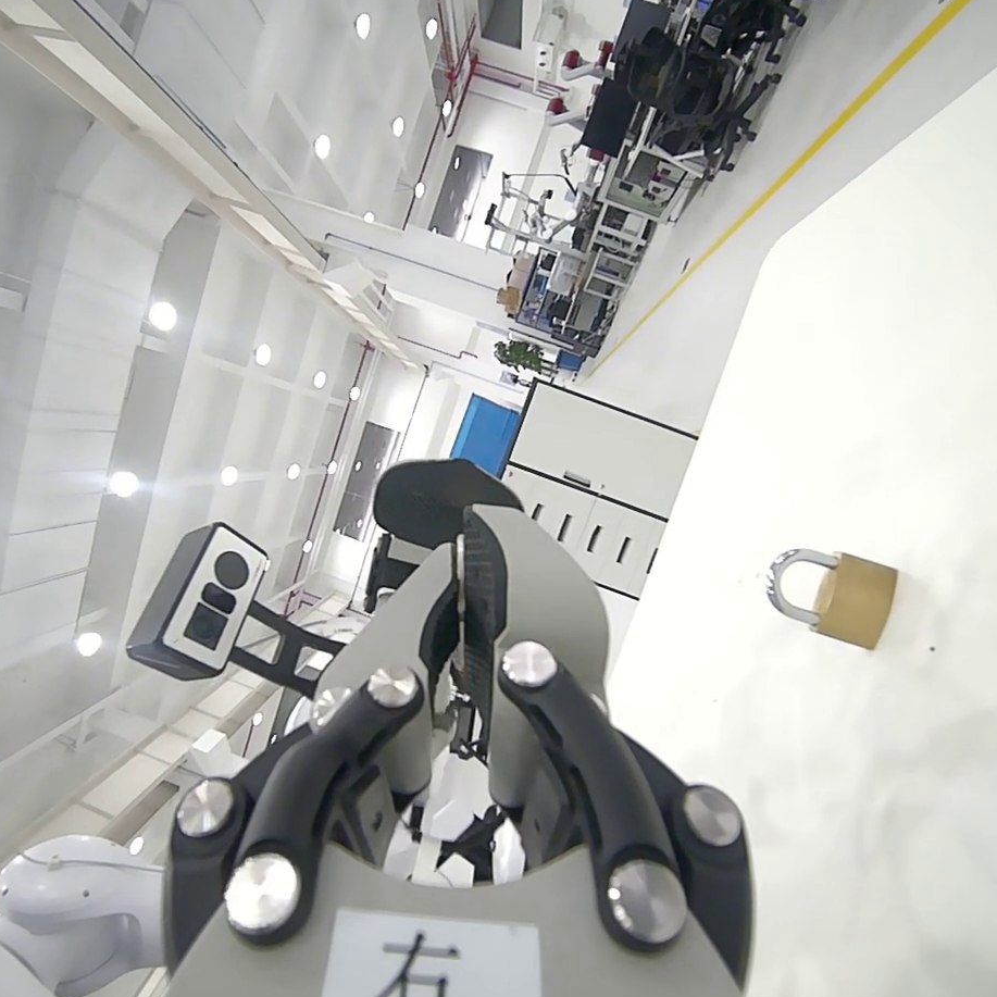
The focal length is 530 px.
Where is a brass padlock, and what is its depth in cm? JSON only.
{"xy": [849, 610], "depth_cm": 25.8}
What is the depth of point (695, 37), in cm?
331.9
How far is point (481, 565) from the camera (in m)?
0.11
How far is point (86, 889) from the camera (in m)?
0.45
